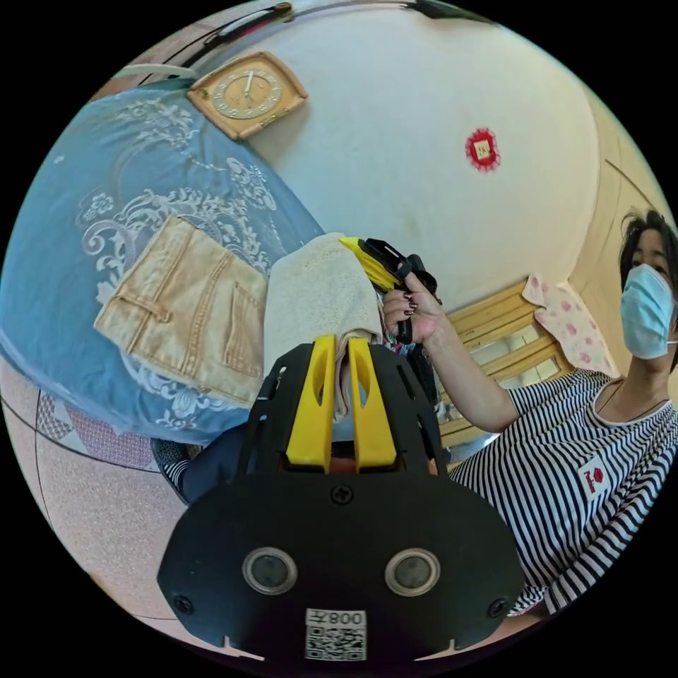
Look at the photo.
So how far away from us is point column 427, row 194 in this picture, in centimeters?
118.0 cm.
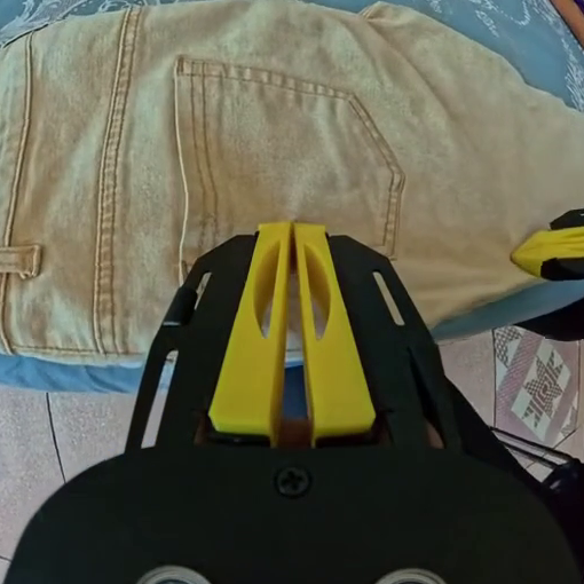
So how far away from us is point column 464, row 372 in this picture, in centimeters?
122.3 cm.
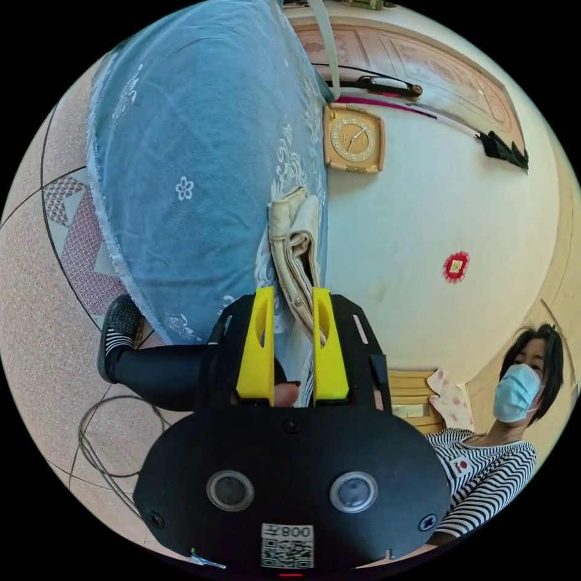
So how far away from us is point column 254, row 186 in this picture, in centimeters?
24.0 cm.
